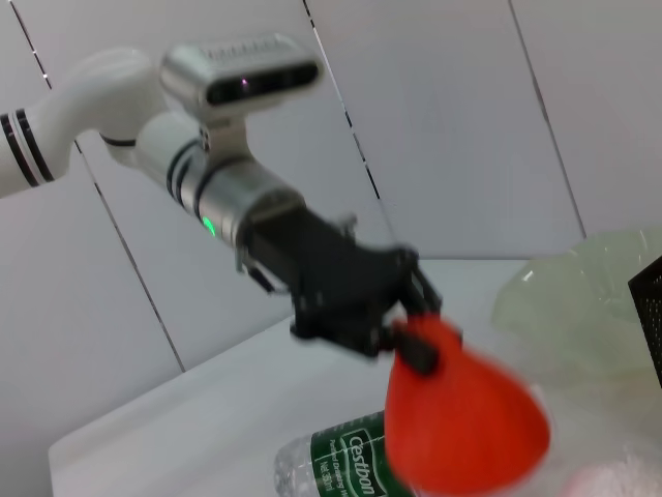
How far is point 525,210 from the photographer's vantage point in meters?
0.770

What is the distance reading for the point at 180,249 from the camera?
92.4cm

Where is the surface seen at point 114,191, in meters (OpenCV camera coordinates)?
(-0.313, -0.082, 0.882)

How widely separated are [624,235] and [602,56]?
17.0 centimetres

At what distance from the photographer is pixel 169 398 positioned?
2.711ft

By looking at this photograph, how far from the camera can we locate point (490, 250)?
0.861 m

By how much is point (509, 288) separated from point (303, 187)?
50.3 centimetres

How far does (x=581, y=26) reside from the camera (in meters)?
0.601

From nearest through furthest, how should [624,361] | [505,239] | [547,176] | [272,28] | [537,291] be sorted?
[624,361], [537,291], [547,176], [505,239], [272,28]

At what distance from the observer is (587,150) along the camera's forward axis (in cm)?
65.6

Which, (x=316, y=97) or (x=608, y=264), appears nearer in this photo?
(x=608, y=264)

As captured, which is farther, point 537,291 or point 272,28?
point 272,28

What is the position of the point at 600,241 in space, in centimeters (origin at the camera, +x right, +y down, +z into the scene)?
(25.0, -0.8, 60.0)

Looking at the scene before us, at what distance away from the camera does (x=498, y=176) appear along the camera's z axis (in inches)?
30.91

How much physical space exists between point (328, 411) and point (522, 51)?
426 millimetres

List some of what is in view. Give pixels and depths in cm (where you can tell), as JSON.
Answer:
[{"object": "bottle", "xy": [345, 467], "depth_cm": 38.2}, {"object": "orange", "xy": [469, 428]}]

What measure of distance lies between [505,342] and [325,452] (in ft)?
0.860

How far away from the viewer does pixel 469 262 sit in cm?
89.8
